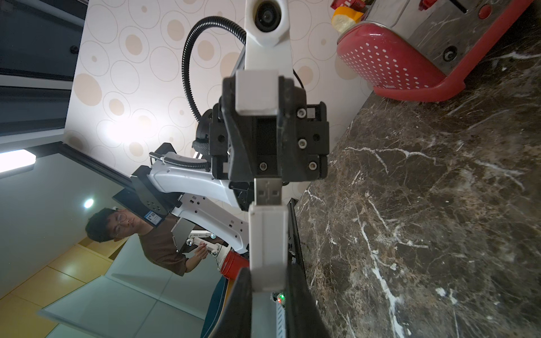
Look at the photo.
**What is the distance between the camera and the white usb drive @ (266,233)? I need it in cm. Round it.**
9 centimeters

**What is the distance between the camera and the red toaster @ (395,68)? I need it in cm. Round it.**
33 centimeters

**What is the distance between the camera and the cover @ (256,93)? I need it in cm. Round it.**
8 centimeters

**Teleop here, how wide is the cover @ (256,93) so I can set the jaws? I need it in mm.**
18 millimeters

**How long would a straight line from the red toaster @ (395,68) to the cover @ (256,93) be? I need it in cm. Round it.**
37 centimeters

